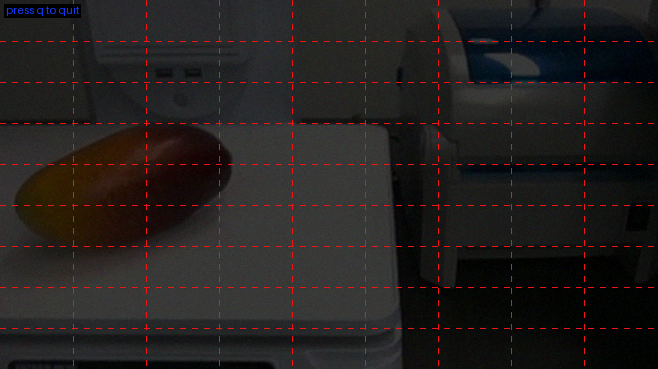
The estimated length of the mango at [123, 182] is 11 cm.
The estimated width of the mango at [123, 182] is 6 cm.
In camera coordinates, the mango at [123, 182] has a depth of 40 cm.
